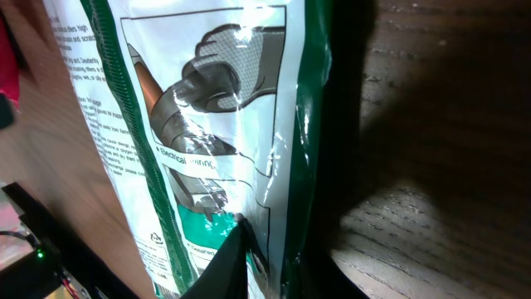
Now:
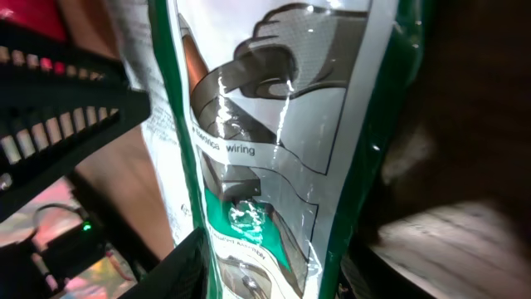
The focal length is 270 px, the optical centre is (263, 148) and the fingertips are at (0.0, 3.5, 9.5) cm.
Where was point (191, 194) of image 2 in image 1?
[162, 217]
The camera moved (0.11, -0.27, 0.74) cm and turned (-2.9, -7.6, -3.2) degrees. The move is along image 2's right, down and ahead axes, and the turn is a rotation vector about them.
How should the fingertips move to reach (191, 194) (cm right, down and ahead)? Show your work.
In image 1: (162, 217)
Lens distortion: small
With the camera's turn undone = (162, 217) rotated by (2.9, 7.6, 3.2) degrees = (199, 196)
Disparity in x = 199 - 191 = 8 px, too small to triangulate
Depth: about 10.9 cm
Right of the camera = (x - centre x) * depth / focal length = (191 - 263) * 10.9 / 270 = -2.9 cm
Down from the camera = (y - centre y) * depth / focal length = (194 - 148) * 10.9 / 270 = 1.9 cm
From the fingertips = (right, down, depth) - fingertips = (-2.9, 1.9, 10.9) - (0.0, 3.5, 9.5) = (-2.9, -1.6, 1.4) cm
If I closed now, would that point be between the fingertips? no
